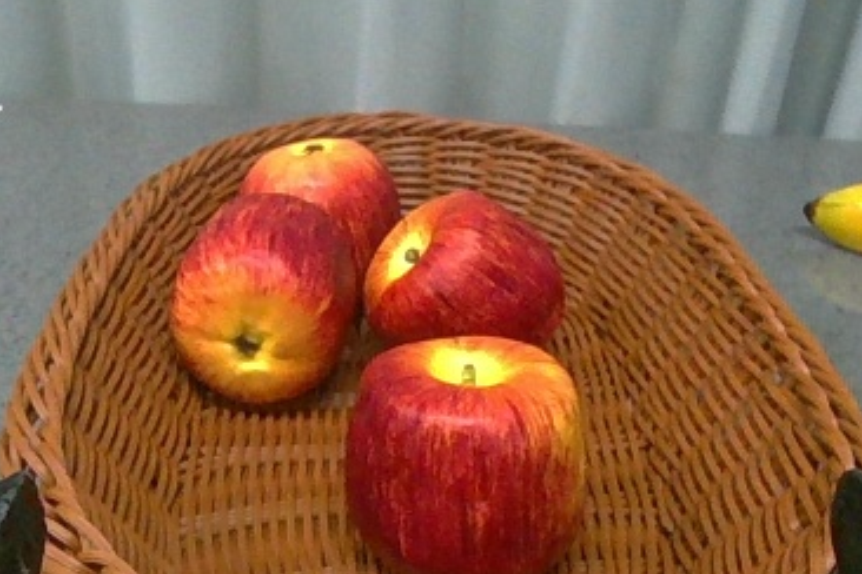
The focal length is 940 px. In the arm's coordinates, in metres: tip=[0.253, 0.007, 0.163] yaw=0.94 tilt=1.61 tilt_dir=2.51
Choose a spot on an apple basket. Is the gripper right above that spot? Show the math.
Apple basket: pixel (714, 422)
Going straight down, the gripper lands: below the image
Error right in the image ≈ 0.119 m
Error up in the image ≈ 0.168 m
Image right, in the arm's axes = (cos(yaw), sin(yaw)) = (cos(0.94), sin(0.94)) = (0.590, 0.808)
Image up, in the arm's axes = (-sin(yaw), cos(yaw)) = (-0.808, 0.590)
Move = error right * image right + error up * image up = 0.119 * (0.590, 0.808) + 0.168 * (-0.808, 0.590) = (-0.066, 0.195) m
Goal = tip + move = (0.253, 0.007) + (-0.066, 0.195) = (0.187, 0.202) m
Distance to move = sqrt((-0.066)^2 + 0.195^2) = 0.206 m
Lined up (within 0.02 m)? 0.206 >= 0.02, so no
